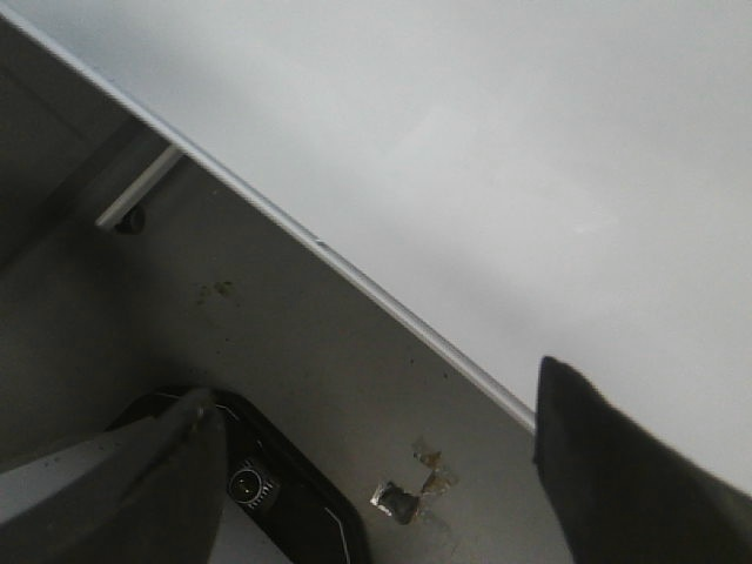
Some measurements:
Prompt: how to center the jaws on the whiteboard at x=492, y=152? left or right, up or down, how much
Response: The move is 2.4 inches right and 0.7 inches up.

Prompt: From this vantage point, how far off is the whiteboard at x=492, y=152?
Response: Around 12.6 inches.

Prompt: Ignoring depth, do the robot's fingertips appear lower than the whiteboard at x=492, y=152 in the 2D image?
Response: Yes.

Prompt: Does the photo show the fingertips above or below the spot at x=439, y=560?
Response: In the photo, the fingertips are above the spot at x=439, y=560.

